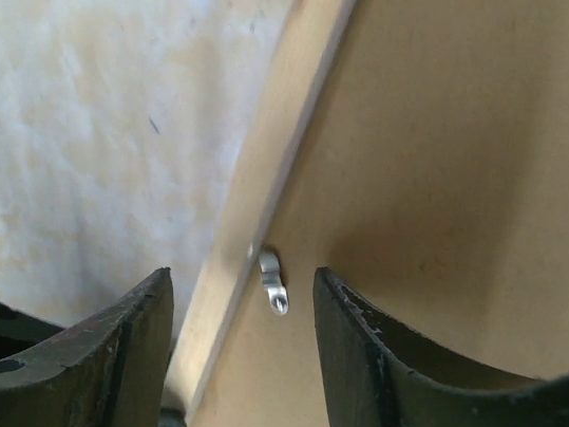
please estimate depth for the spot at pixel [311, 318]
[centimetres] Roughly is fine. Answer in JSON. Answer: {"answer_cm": 16}
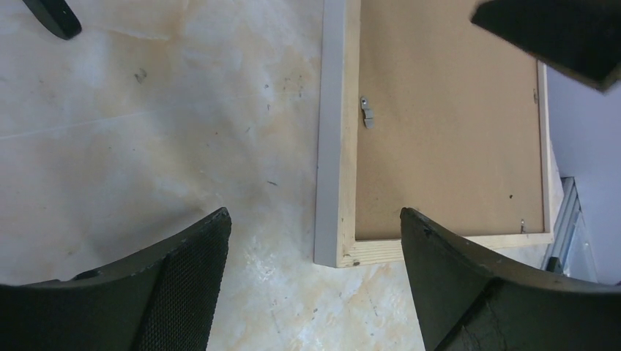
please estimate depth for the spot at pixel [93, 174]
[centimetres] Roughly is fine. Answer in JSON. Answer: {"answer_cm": 13}
